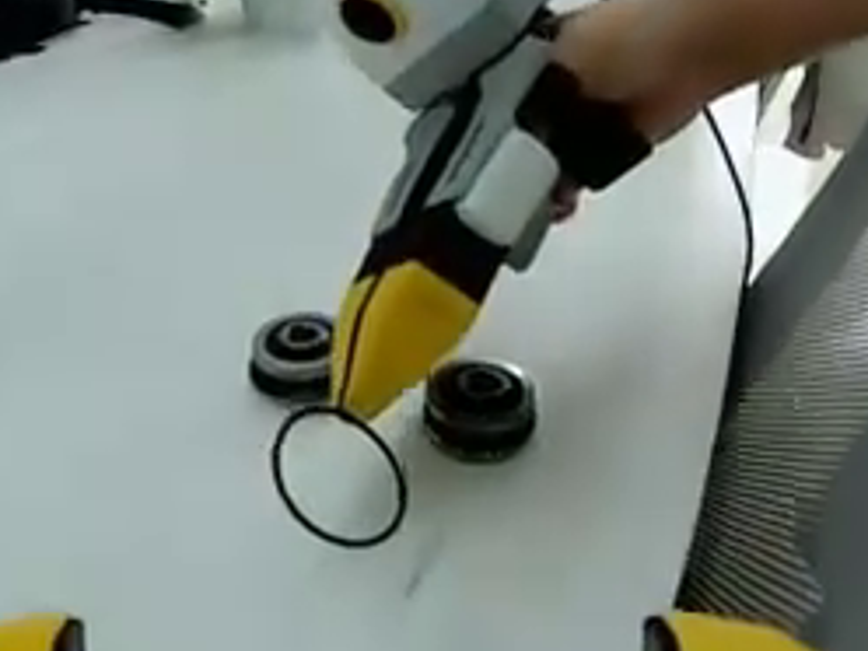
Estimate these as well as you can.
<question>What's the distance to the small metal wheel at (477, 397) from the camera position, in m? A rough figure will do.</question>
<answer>The camera is 0.26 m from the small metal wheel at (477, 397).</answer>
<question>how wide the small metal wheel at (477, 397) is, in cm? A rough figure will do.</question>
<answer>Maybe 4 cm.</answer>
